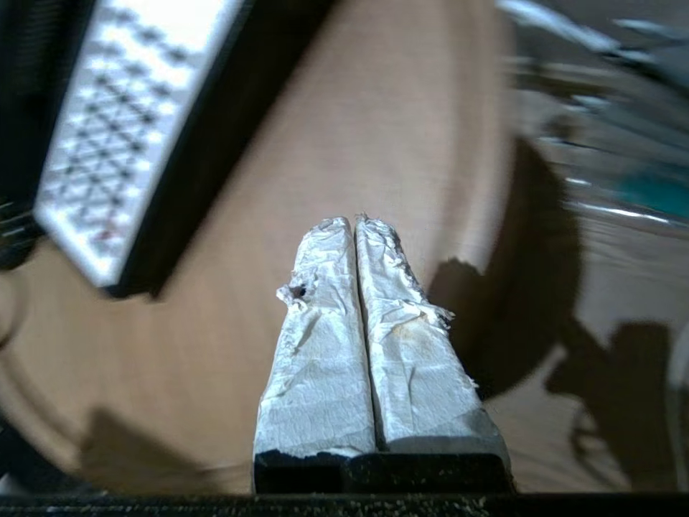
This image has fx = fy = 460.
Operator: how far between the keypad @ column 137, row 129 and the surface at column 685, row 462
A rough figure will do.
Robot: Around 80cm.
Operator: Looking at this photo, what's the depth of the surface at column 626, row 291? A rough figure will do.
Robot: Around 69cm.
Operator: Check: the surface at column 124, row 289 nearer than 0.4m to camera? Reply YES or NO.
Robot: YES.
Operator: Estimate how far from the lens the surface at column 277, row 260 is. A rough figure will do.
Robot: Around 24cm.
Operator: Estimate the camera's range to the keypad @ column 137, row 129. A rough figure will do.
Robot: Around 22cm.
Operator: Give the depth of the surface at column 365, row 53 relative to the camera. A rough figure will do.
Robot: Around 22cm.
